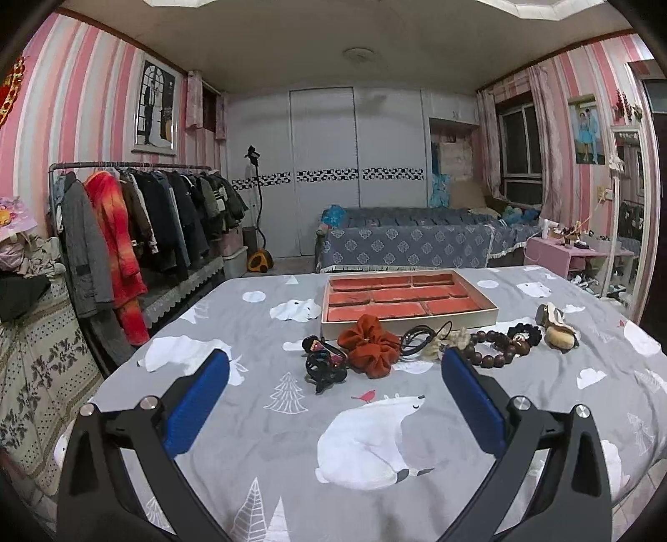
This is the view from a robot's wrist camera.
Which one is closer to the lens, pixel <167, 311> or pixel <462, 169>, in this image? Tell me briefly.
Closer: pixel <167, 311>
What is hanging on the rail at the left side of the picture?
Jackets and other clothes
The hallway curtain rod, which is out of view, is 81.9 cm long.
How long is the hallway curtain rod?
The hallway curtain rod is 81.9 cm long.
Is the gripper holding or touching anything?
No, its jaws are open and nothing is between them.
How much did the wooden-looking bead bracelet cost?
The photo can't show what the bracelet cost, so I can't tell.
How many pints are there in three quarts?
Six pints
Which is closest to the camera between the tray @ <491, 314> and the scrunchie @ <370, 344>? Tell me briefly.
Pretty sure it's the scrunchie.
Guess how far pixel <145, 176> is from the lens. Tell me briefly.
It's about 1.29 meters away.
